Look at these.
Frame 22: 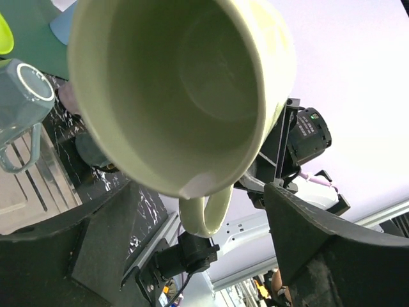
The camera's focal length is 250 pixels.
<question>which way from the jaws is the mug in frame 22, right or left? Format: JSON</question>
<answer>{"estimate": "left"}</answer>
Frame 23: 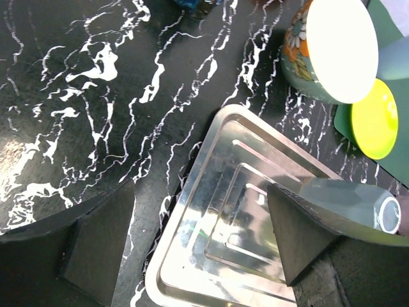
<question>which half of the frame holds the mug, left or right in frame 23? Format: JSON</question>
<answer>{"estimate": "right"}</answer>
